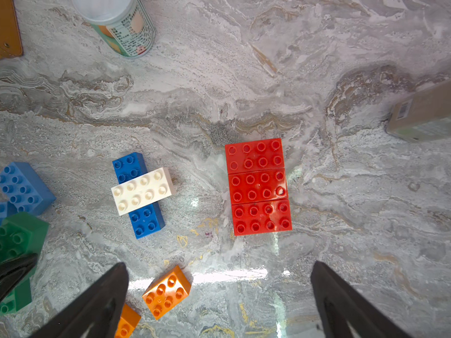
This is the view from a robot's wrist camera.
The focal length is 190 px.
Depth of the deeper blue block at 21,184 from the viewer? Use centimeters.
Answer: 24.0 cm, roughly.
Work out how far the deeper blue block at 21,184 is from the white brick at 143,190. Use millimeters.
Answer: About 168 mm apart.
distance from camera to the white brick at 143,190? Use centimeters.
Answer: Close to 21.4 cm.
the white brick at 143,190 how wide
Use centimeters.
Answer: Around 3.1 cm across.
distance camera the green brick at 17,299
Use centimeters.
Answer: 23.6 cm, roughly.
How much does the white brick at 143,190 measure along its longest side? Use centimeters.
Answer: Best guess, 6.6 cm.
